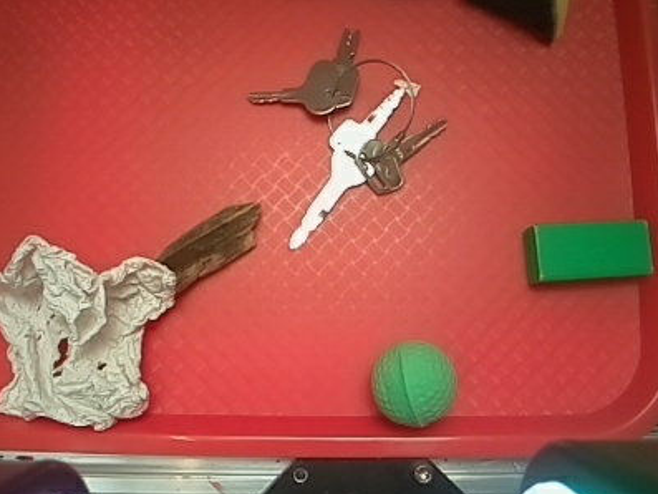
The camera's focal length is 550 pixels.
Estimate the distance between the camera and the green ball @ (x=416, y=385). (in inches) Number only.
10.1
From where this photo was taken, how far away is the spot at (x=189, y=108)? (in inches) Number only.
11.9
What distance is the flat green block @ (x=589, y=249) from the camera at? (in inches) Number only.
11.3
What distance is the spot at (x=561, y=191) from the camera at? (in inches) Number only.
12.0
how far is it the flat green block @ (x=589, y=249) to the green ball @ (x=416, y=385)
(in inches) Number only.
4.6
